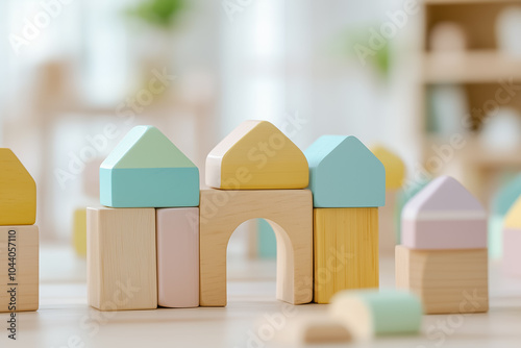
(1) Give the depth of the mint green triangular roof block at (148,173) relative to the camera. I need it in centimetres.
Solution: 70.6 cm
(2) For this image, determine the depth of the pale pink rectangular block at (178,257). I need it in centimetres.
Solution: 70.9 cm
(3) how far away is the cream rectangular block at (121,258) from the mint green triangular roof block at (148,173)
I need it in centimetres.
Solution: 5.1 cm
